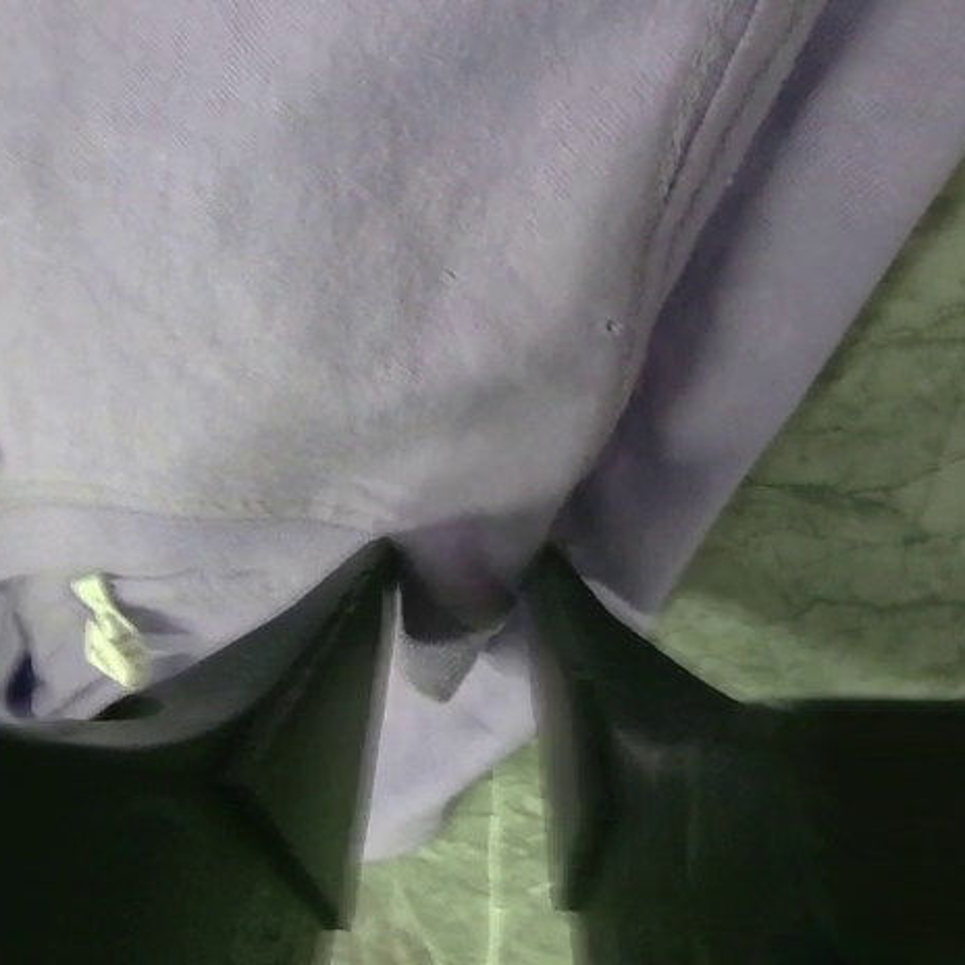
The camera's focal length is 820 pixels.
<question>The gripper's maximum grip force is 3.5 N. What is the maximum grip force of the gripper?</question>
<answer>The maximum grip force of the gripper is 3.5 N.</answer>
<question>Along the approach vector, what's the offset from the TCP to the lavender t-shirt at (285, 238)?</question>
<answer>roughly 0.7 centimetres</answer>
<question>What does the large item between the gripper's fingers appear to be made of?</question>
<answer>Woven or knitted fabric</answer>
<question>how far sideways is the lavender t-shirt at (285, 238) from the tool tip</question>
<answer>2.1 centimetres to the left</answer>
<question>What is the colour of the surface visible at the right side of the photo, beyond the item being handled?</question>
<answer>The surface is green with darker veins.</answer>
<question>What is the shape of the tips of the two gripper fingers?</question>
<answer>The tips of the gripper fingers are tapered and pointed.</answer>
